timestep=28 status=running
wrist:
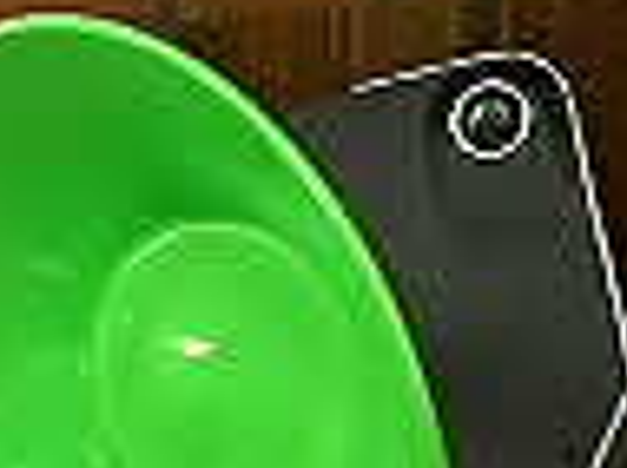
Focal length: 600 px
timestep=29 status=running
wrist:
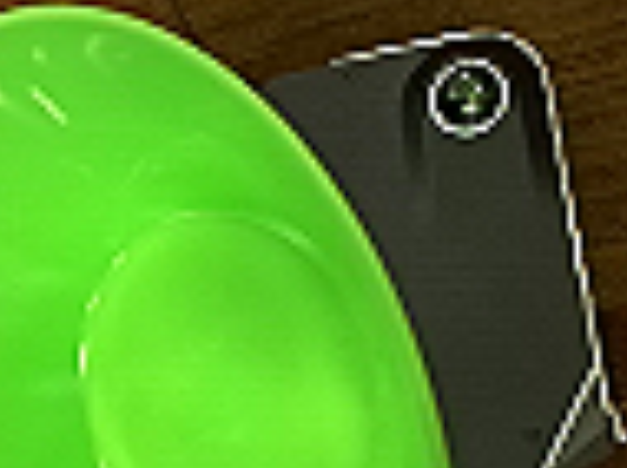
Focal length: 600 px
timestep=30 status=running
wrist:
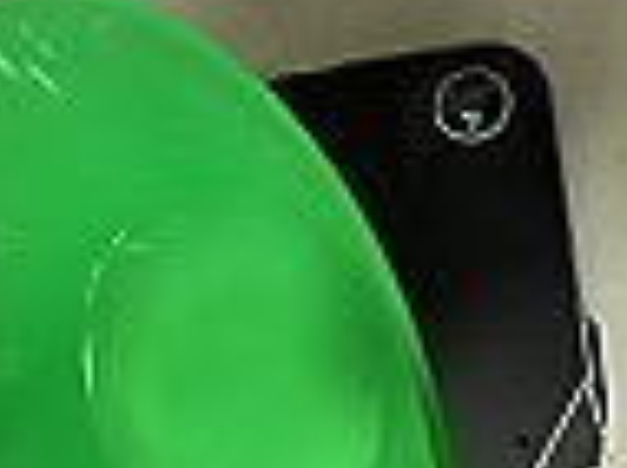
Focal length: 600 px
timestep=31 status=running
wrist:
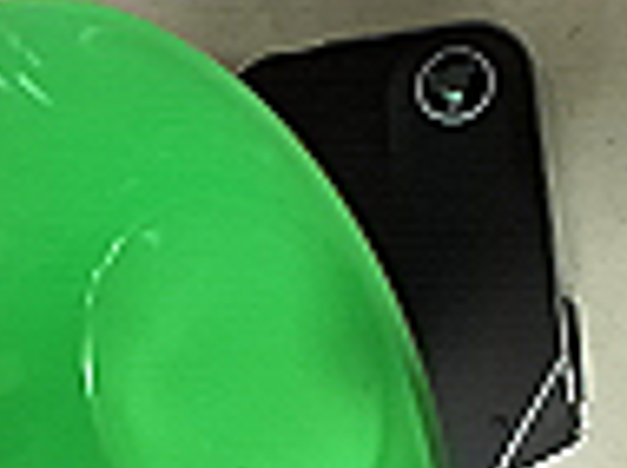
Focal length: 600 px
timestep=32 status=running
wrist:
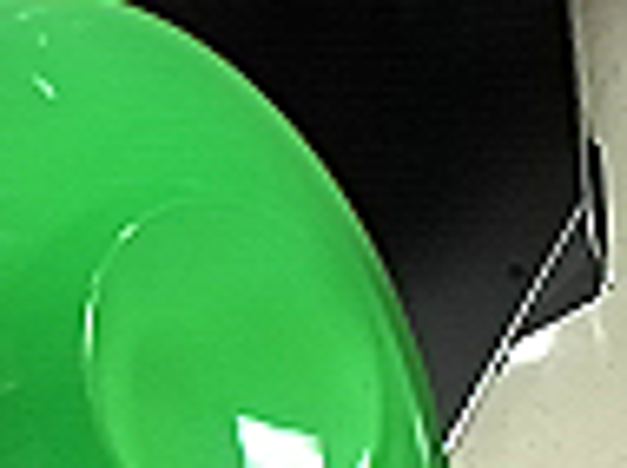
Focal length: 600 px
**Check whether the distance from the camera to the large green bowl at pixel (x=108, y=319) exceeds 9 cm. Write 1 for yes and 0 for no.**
1

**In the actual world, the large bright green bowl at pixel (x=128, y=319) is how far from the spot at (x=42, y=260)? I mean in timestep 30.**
3 cm

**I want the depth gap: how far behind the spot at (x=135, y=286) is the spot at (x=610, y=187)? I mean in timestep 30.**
51 cm

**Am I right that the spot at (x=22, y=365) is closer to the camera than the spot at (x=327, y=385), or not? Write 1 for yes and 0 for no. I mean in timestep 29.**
0

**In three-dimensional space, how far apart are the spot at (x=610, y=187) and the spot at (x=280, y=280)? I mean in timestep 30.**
63 cm

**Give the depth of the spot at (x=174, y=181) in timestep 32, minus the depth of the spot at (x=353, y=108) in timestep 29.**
-33 cm

